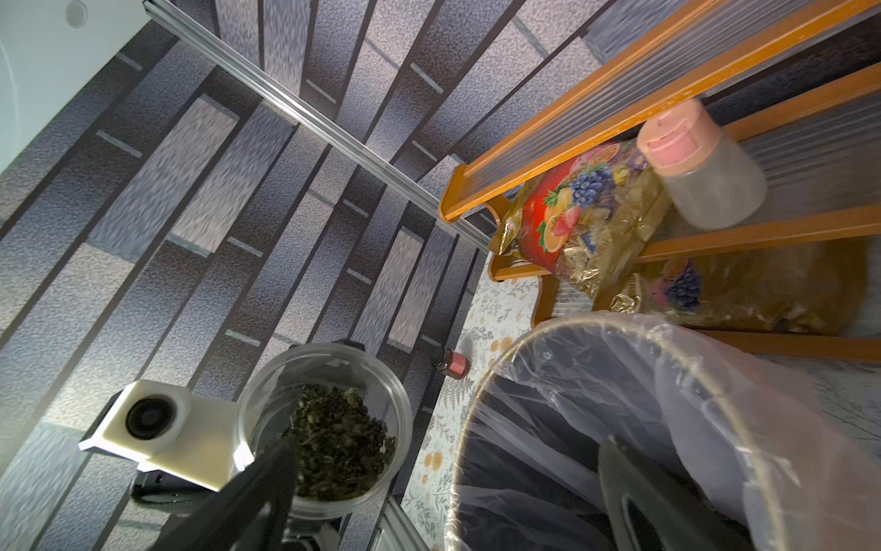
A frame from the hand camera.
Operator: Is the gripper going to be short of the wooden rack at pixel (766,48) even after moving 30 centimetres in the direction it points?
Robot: No.
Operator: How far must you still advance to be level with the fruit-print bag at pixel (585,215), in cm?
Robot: Approximately 31 centimetres.
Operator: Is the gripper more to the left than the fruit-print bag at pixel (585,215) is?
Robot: Yes.
